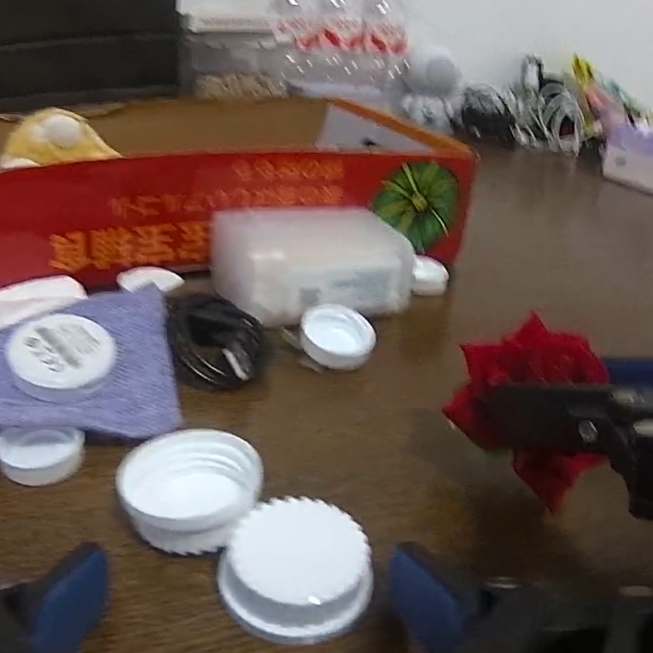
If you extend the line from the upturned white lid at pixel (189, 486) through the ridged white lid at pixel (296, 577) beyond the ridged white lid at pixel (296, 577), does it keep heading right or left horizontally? Right
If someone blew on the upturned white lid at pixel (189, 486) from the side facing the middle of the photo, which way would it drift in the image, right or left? Left
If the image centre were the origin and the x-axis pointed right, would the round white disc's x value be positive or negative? Negative
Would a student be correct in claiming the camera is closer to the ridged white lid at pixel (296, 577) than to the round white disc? Yes
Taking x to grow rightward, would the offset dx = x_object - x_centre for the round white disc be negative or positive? Negative
